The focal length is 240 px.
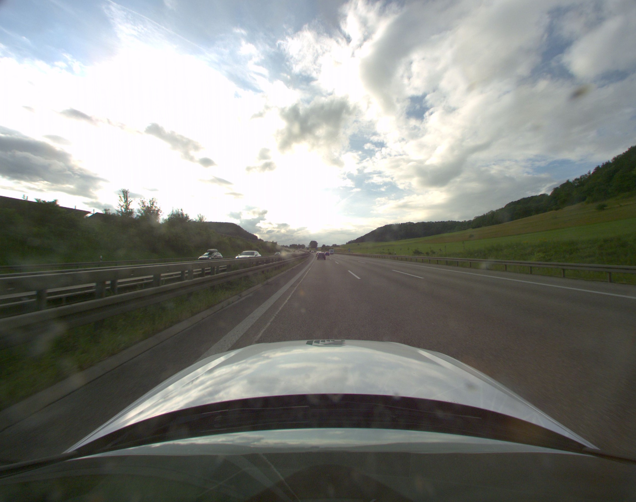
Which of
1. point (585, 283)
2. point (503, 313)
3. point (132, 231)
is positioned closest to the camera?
point (503, 313)

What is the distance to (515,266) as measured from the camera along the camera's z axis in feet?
57.6

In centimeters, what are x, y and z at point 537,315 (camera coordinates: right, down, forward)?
(482, 147, 533)

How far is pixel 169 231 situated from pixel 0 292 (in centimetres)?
4795

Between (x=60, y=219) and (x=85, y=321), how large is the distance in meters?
36.1

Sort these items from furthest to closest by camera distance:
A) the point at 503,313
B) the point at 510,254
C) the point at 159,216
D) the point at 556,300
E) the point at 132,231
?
the point at 159,216 → the point at 132,231 → the point at 510,254 → the point at 556,300 → the point at 503,313

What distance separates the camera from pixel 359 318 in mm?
5418

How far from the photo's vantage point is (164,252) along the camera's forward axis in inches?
1572

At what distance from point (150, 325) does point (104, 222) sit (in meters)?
43.0

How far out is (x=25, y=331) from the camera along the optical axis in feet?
8.72

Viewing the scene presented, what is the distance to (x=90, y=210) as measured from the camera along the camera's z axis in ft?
110

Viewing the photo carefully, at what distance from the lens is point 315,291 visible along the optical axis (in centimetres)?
904

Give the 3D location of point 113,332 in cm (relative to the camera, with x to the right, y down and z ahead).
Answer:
(-351, 139, 401)

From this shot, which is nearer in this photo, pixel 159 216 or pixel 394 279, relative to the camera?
pixel 394 279

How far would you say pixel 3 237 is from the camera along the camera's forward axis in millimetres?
20630

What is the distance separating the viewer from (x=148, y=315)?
4.78 meters

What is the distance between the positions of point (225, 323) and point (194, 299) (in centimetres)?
205

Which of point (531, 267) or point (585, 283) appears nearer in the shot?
point (585, 283)

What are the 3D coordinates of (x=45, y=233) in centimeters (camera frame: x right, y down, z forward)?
(-2716, -157, 2331)

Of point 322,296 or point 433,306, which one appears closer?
point 433,306

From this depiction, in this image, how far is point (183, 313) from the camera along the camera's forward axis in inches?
205

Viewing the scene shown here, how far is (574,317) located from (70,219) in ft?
137

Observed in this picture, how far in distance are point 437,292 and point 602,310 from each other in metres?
3.82
